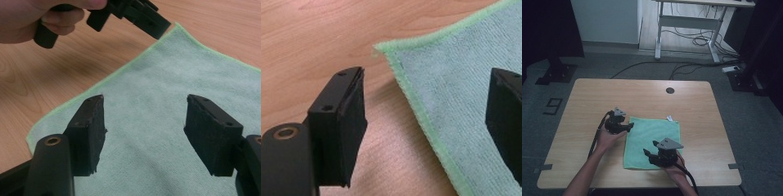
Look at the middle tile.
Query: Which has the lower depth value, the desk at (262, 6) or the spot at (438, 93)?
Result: The spot at (438, 93).
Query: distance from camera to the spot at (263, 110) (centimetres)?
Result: Around 15.3 centimeters.
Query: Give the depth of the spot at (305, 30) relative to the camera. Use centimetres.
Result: Around 17.9 centimeters.
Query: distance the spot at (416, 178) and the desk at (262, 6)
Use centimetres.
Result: Around 15.8 centimeters.
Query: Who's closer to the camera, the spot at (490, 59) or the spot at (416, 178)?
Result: The spot at (416, 178).
